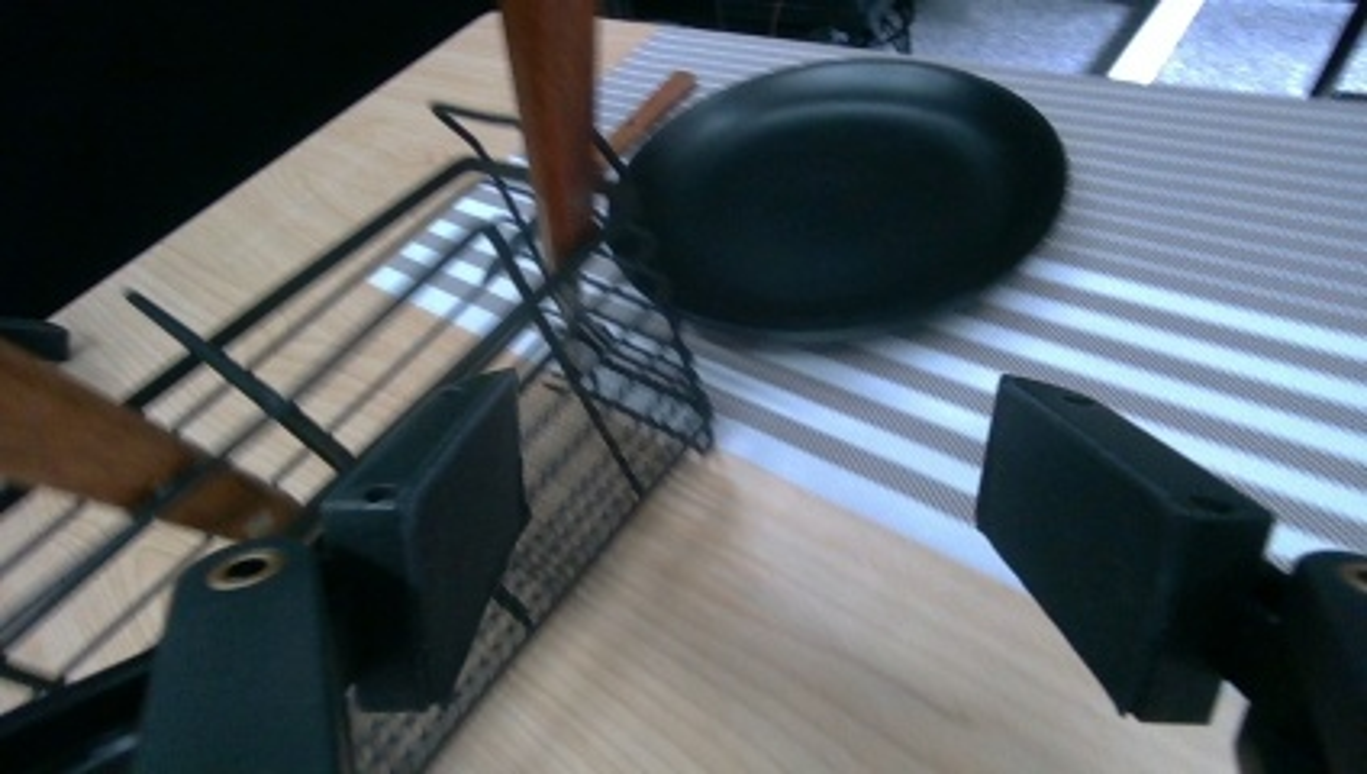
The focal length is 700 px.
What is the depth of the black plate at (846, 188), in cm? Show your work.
Actual size: about 18.8 cm
Edge pixels: (657, 243), (1058, 142)
Apparent size = sqrt((1058 - 657)^2 + (243 - 142)^2) = 414 px
Distance from the camera = focal length * actual size / apparent size = 700 * 18.8 / 414 = 31.8 cm
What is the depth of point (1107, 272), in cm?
29.3
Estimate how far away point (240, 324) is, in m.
0.19
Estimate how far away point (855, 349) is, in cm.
29.8
